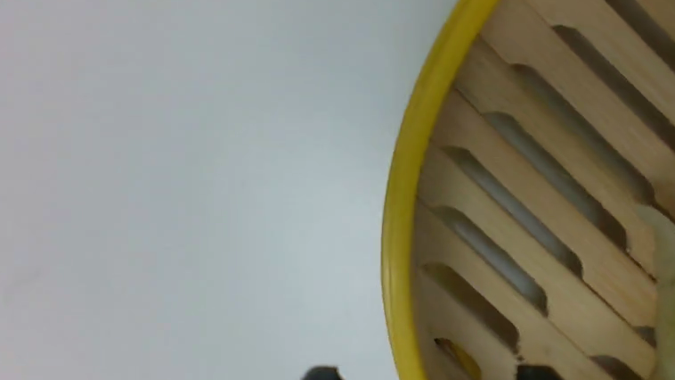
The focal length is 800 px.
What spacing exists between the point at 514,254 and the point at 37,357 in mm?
156

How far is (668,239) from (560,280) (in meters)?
0.031

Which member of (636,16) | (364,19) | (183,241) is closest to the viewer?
(636,16)

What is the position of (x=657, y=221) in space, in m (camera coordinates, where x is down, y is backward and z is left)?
(0.008, -0.195, -0.080)

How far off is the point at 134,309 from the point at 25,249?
0.038 metres

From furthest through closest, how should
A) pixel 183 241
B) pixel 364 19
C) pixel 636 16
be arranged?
1. pixel 183 241
2. pixel 364 19
3. pixel 636 16

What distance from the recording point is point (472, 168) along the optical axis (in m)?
0.212

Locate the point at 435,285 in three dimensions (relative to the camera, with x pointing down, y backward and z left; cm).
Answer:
(2.6, -21.6, -2.7)

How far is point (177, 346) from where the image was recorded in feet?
0.842

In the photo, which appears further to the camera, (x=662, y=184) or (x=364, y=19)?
(x=364, y=19)

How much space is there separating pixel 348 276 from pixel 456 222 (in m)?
0.042

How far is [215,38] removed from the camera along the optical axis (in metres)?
0.235

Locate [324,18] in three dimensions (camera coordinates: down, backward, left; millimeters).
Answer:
(-48, -228, 3)

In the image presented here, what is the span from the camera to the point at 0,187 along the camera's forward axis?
256mm

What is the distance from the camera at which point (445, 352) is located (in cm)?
21.9

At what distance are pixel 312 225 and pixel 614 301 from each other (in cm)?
9.0

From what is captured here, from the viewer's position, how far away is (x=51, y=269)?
10.18 inches

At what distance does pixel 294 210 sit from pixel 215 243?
27 mm

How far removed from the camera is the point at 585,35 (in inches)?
7.78

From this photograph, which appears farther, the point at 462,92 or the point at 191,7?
the point at 191,7

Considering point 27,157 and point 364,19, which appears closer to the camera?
point 364,19

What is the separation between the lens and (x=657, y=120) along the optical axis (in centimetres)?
20.1

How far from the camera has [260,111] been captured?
0.777ft
